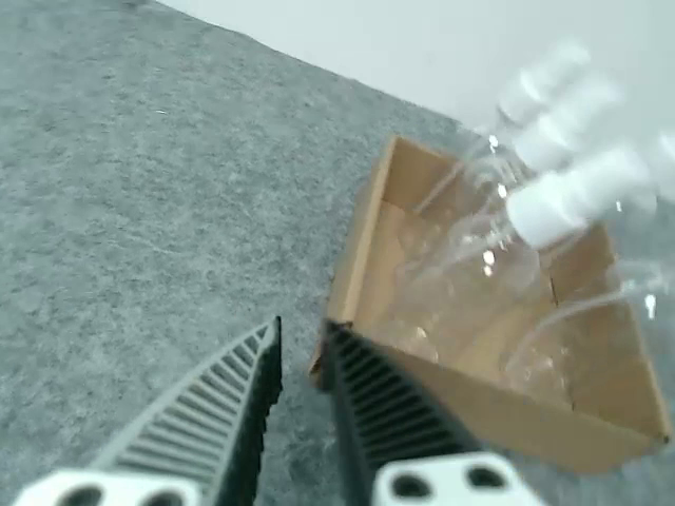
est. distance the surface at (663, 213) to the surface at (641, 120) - 12.1 cm
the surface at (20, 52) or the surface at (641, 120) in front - The surface at (20, 52)
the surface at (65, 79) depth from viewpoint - 28.7 cm
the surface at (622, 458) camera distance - 21.0 cm
